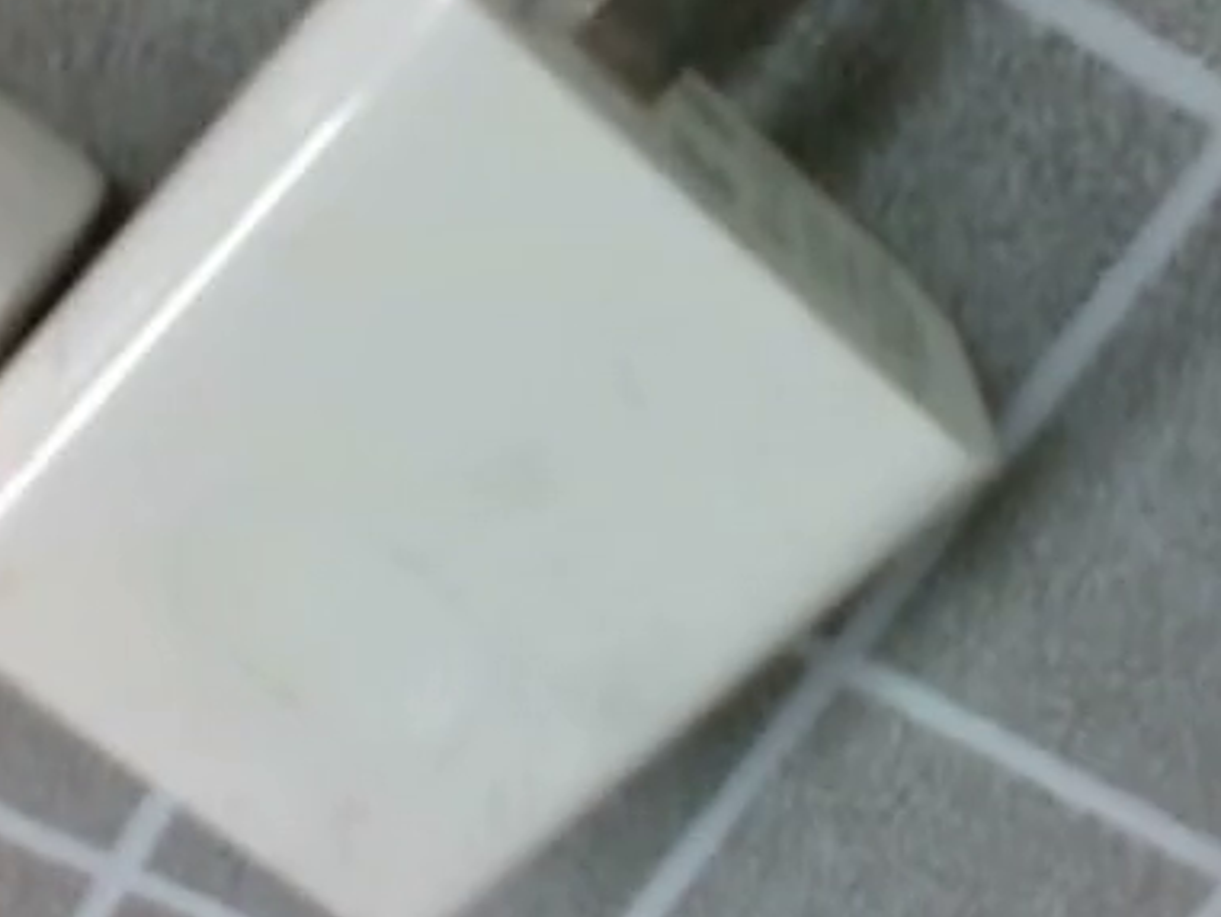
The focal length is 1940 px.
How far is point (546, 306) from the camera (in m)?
0.107
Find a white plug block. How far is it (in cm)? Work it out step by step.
Pixel: (479, 408)
Edge pixels: (150, 202), (701, 711)
Span in the image = √((701 - 150)² + (711 - 202)²) = 750 px
Actual span ≈ 4.4 cm
Depth = focal length × actual span / span in the image = 1940 × 4.4 / 750 = 11.4 cm
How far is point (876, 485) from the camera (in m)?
0.111
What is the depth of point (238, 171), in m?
0.106
